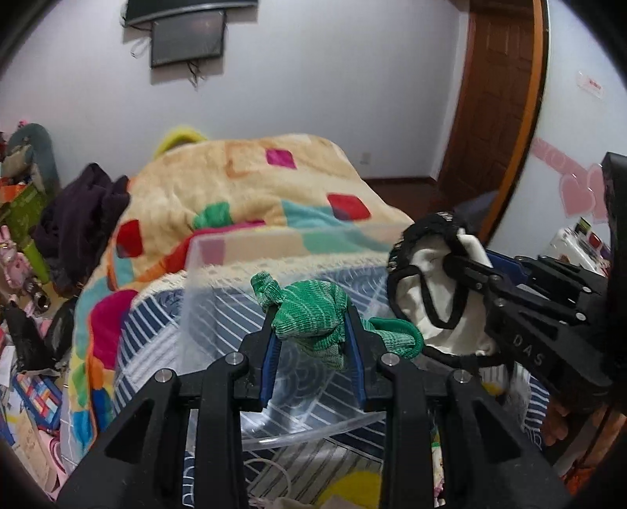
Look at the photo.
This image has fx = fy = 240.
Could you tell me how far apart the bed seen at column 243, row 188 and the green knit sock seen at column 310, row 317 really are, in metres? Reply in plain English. Just about 0.49m.
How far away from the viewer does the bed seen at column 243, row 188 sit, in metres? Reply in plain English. Roughly 0.52m from the viewpoint.
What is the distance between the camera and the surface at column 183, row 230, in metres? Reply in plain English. It's 0.47m away.
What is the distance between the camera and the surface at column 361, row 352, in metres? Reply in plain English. It's roughly 0.08m from the lens.
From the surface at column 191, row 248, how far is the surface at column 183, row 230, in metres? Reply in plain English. Straight line: 0.36m.
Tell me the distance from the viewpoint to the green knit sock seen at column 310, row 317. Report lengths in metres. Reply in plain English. About 0.10m from the camera.
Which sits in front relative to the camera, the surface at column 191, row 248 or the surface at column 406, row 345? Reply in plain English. Closer: the surface at column 406, row 345
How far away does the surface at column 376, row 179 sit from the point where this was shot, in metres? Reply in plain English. 1.91m from the camera.
